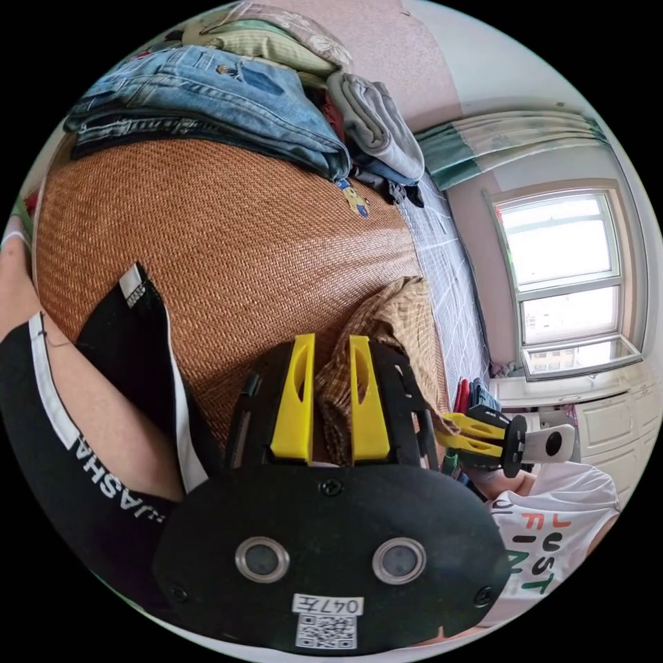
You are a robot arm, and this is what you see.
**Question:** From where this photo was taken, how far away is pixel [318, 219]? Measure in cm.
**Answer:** 23.5 centimeters

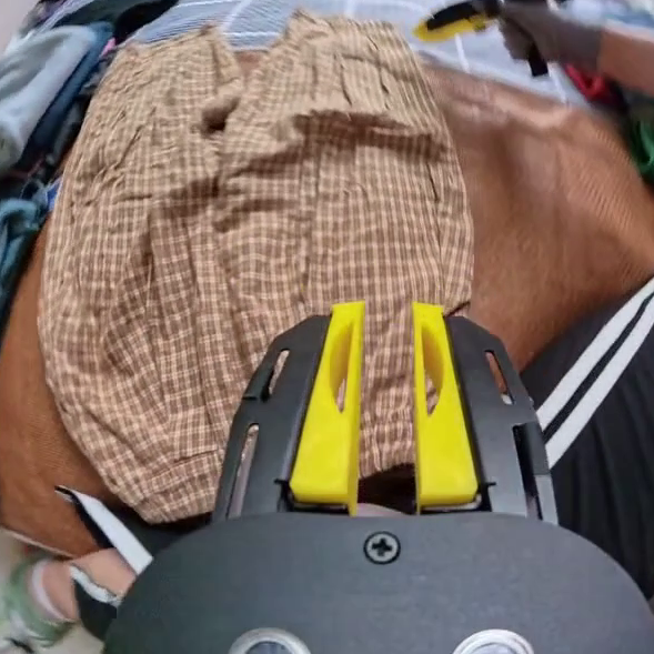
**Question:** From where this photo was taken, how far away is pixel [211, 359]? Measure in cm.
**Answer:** 19.9 centimeters

